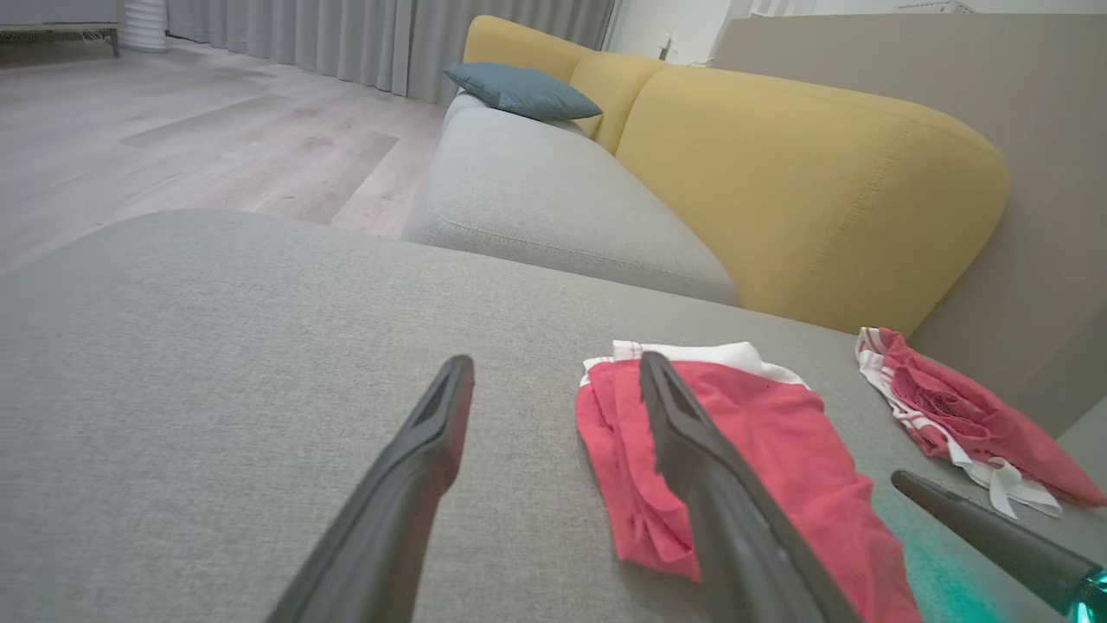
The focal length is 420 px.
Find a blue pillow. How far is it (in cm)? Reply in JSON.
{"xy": [524, 92], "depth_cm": 153.8}
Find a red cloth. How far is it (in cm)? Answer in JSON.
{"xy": [993, 431], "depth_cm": 33.8}
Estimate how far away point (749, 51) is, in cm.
144.0
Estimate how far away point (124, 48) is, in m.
2.222
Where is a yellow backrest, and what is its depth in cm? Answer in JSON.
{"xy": [832, 184], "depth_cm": 63.8}
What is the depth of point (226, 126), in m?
1.621
